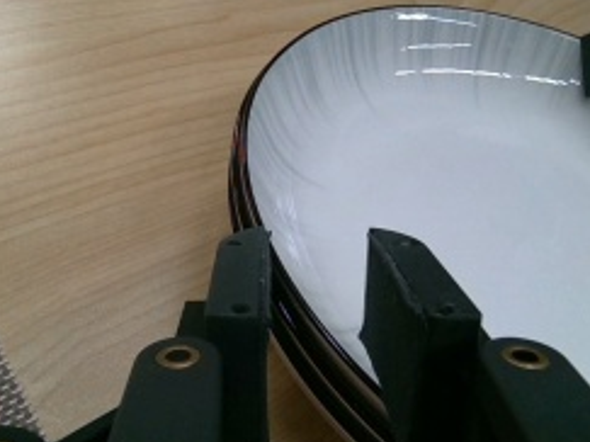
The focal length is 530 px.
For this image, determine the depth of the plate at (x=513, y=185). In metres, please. 0.200 m
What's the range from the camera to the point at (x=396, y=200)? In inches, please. 7.0 in
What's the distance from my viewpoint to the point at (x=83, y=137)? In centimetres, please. 17.0 cm
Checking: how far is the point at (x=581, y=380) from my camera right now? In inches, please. 2.6 in
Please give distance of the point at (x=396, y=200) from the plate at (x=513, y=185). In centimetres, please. 5.2 cm
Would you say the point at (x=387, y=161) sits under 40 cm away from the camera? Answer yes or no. yes
